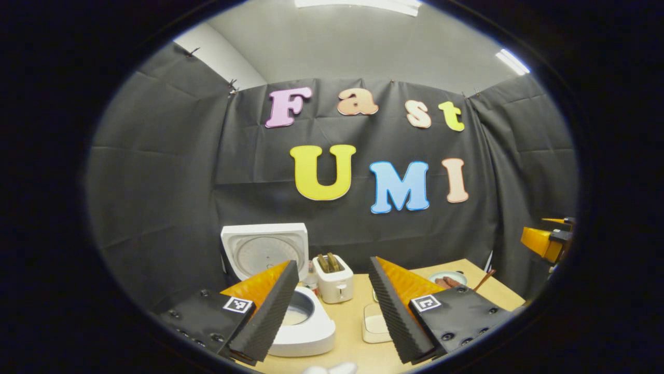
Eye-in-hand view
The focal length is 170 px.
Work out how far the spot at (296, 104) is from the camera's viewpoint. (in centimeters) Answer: 98 centimeters
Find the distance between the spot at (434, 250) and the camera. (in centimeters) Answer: 87 centimeters
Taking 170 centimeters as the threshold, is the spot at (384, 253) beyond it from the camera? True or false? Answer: false
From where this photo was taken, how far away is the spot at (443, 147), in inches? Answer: 35 inches
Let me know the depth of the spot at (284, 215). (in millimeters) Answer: 919 millimeters
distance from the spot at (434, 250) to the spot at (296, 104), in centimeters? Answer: 145 centimeters
